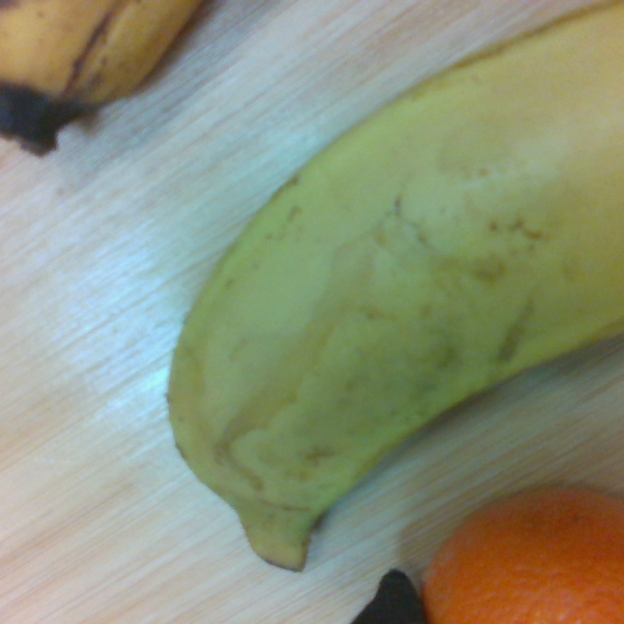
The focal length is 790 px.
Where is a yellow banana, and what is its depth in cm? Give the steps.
Location: (482, 260)
Edges: (400, 99), (550, 359)
Span in the image = √((550 − 400)² + (359 − 99)²) = 300 px
Physical span ≈ 3.5 cm
Depth = focal length × physical span / span in the image = 790 × 3.5 / 300 = 9.2 cm
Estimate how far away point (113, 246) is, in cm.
11.9
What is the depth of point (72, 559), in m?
0.13
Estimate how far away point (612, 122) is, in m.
0.08
